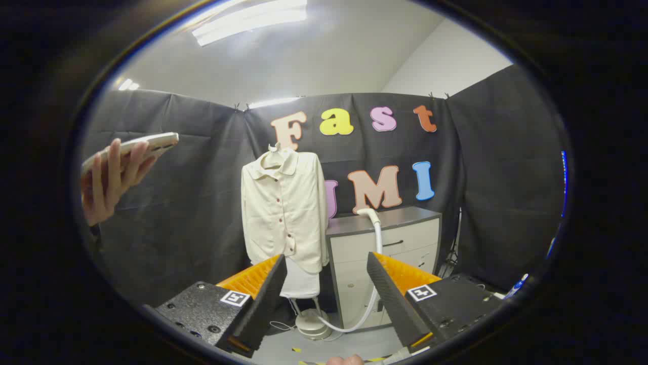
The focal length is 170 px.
1. the depth at the cream shirt @ (284, 210)?
A. 0.452 meters
B. 1.098 meters
C. 0.704 meters
D. 0.290 meters
C
2. Which is at a greater distance from the camera, pixel (219, 250) or pixel (287, 75)?
A. pixel (287, 75)
B. pixel (219, 250)
A
3. Please tell me the depth of pixel (268, 208) as seen from the camera.
A. 2.053 meters
B. 1.212 meters
C. 0.715 meters
D. 0.422 meters
C
4. If I'm looking through this camera, how far away is pixel (277, 198)?
A. 0.196 meters
B. 0.374 meters
C. 0.102 meters
D. 0.716 meters
D
